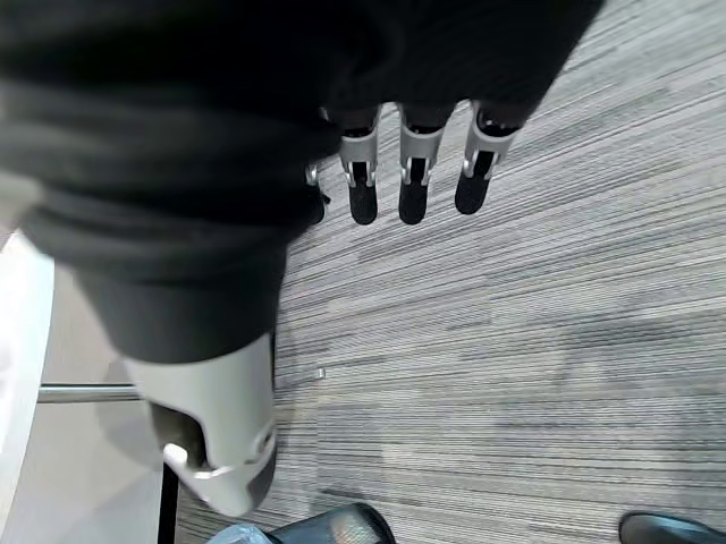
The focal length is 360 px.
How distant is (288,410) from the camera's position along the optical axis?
2.931 ft

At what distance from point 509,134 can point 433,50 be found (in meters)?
0.074

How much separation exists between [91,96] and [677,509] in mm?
703

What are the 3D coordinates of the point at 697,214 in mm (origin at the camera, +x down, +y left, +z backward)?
(-105, -480, -484)

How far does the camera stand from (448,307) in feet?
2.234

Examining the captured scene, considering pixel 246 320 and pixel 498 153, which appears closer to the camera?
pixel 246 320

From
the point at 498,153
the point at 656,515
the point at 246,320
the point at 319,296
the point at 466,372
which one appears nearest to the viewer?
the point at 246,320

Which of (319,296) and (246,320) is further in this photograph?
(319,296)

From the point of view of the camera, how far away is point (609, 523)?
1.656 ft

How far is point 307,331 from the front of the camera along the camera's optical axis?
0.887 metres

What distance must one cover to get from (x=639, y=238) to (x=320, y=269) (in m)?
0.614

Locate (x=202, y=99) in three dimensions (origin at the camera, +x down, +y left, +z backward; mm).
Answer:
(-23, 17, -43)

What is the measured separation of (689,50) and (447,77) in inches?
28.68

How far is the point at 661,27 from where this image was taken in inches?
20.78

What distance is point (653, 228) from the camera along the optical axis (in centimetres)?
51.1

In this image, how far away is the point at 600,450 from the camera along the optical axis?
52.2cm

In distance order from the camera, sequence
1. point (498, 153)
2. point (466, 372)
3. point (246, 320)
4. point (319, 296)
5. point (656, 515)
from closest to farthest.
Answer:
point (246, 320)
point (498, 153)
point (656, 515)
point (466, 372)
point (319, 296)

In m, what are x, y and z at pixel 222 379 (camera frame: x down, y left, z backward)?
(0.017, 0.023, -0.068)

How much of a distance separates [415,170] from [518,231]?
532 millimetres

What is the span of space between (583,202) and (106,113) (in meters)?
0.674

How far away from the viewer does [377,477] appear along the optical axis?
2.387ft

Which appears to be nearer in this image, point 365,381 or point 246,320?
point 246,320

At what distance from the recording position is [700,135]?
0.490 m
